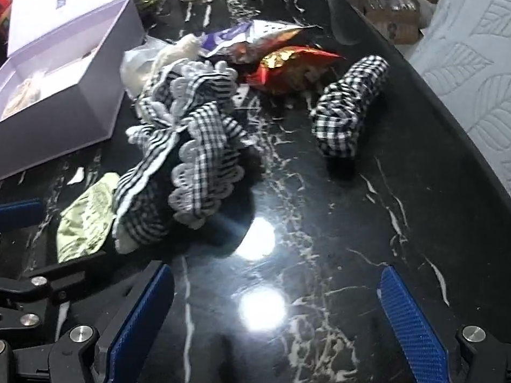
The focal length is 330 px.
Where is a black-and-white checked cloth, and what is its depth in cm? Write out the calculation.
Location: (342, 104)
Endpoints: (322, 94), (366, 111)
Size in the image = √((366 - 322)² + (111 - 94)²) = 47 px
True size ≈ 2.8 cm
Distance = focal length · true size / size in the image = 330 · 2.8 / 47 = 19.7 cm
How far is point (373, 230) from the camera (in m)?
0.164
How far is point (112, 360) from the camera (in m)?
0.065
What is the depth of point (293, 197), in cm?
18.6
